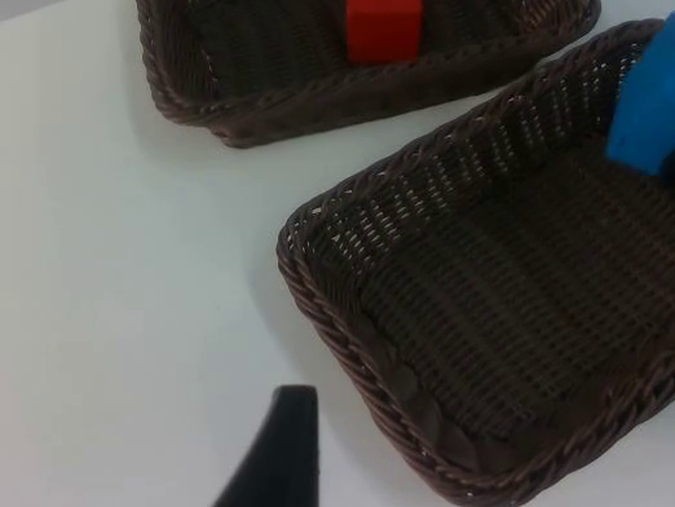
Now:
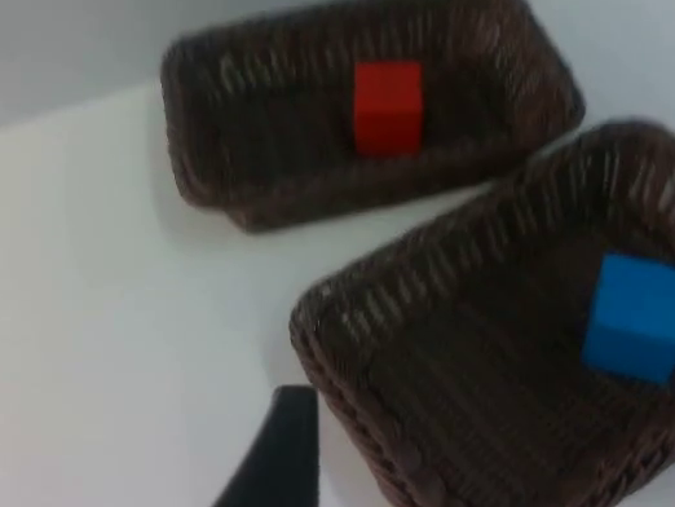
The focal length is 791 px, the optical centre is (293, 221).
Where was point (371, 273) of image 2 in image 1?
[365, 191]
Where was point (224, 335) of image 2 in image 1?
[209, 257]
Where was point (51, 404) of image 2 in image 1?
[27, 331]
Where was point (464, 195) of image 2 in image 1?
[467, 105]
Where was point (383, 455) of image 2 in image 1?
[377, 385]
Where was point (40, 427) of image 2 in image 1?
[16, 355]
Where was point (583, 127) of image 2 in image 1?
[599, 27]
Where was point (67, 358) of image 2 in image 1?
[43, 283]
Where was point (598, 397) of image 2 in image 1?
[605, 319]
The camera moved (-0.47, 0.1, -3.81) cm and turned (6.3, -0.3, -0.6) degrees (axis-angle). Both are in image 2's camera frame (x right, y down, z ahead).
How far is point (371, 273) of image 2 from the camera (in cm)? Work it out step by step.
Match in image 1: (365, 191)
Lens distortion: small
With the camera's turn undone = (365, 191) rotated by (-6.3, 0.3, 0.6) degrees = (369, 279)
Parallax in y = 279 - 273 = 6 px, too small to triangulate
Depth ≈ 49.7 cm
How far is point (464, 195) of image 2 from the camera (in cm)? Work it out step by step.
Match in image 1: (467, 105)
Lens distortion: small
With the camera's turn undone = (467, 105) rotated by (-6.3, 0.3, 0.6) degrees = (470, 195)
Parallax in x = 470 - 464 = 6 px, too small to triangulate
Depth ≈ 59.8 cm
